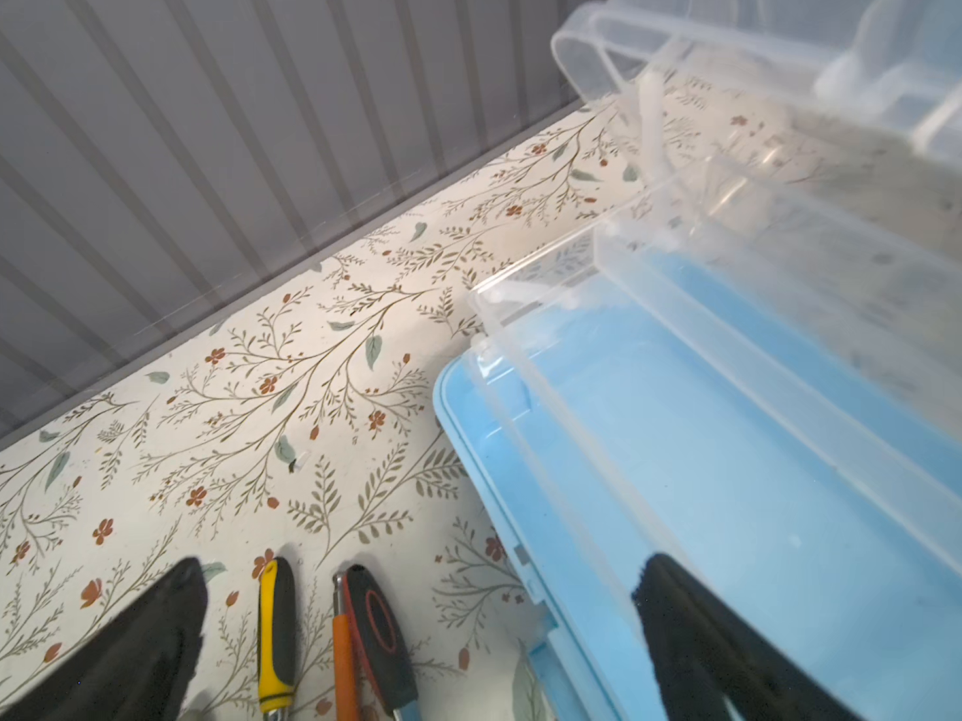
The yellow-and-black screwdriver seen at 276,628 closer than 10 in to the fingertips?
Yes.
